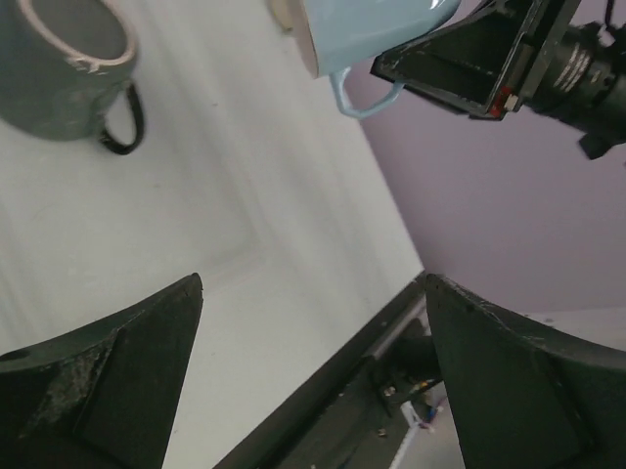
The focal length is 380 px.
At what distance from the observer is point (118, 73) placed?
0.879 feet

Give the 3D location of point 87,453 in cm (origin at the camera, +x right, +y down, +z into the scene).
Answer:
(-4.7, 4.4, 7.8)

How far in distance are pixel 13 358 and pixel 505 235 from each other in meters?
0.814

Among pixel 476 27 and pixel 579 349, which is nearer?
pixel 579 349

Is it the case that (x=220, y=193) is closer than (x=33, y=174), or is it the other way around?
(x=33, y=174)

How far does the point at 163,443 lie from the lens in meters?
0.113

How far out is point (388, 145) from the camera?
0.840 m

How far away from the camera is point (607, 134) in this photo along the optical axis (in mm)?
290

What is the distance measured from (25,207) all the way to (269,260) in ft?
0.780

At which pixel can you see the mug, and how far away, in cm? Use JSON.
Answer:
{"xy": [367, 29], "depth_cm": 23.4}

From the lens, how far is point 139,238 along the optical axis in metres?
0.330

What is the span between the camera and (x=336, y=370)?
1.566 feet

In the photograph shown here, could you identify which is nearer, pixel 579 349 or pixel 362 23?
pixel 579 349

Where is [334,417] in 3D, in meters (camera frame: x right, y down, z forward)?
(0.020, 0.208, 0.439)

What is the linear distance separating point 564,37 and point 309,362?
1.243 feet

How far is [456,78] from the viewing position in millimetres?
263

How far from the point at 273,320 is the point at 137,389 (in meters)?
0.326

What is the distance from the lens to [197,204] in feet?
1.286
